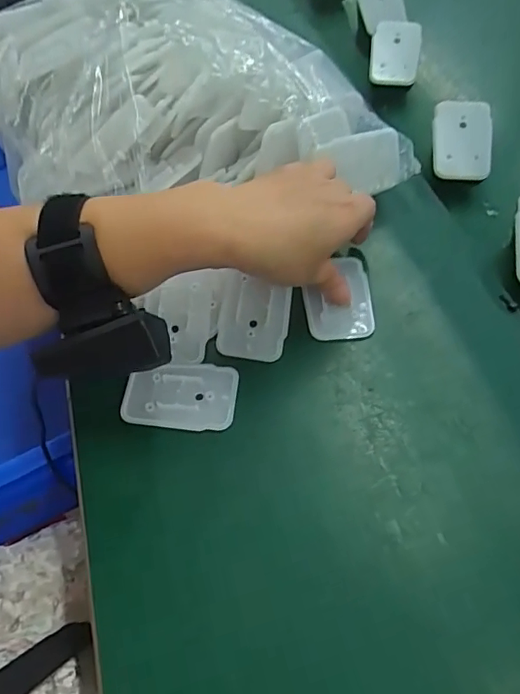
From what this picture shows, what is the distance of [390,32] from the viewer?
46.9 cm

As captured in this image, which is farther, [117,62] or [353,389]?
[117,62]

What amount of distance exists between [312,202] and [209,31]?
16.1 centimetres

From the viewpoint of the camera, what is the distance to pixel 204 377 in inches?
13.11

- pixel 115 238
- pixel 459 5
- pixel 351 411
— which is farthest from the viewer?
pixel 459 5

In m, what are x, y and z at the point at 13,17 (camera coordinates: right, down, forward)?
(-0.191, -0.255, 0.412)

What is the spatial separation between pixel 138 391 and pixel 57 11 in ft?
1.019

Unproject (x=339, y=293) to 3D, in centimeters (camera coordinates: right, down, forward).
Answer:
(5.3, -3.6, 35.2)

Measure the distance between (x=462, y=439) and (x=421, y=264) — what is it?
0.133 meters

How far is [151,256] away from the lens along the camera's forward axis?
0.899 ft

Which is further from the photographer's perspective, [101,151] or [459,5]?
[459,5]

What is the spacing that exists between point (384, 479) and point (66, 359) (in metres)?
0.186

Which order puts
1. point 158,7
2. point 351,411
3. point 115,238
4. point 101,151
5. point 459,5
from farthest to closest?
point 459,5 > point 158,7 > point 101,151 > point 351,411 > point 115,238

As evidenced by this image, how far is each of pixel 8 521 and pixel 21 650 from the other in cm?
19.0

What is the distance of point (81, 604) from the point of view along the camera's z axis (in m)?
0.392

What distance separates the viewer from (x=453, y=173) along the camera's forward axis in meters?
0.404

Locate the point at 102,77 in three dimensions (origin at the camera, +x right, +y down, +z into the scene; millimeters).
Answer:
(-109, -186, 367)

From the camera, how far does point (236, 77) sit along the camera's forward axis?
328 mm

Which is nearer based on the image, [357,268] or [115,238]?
[115,238]

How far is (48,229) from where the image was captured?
0.290 metres

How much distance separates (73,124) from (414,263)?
0.257 metres

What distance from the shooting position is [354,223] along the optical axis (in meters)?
0.308

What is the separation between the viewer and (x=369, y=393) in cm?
32.3
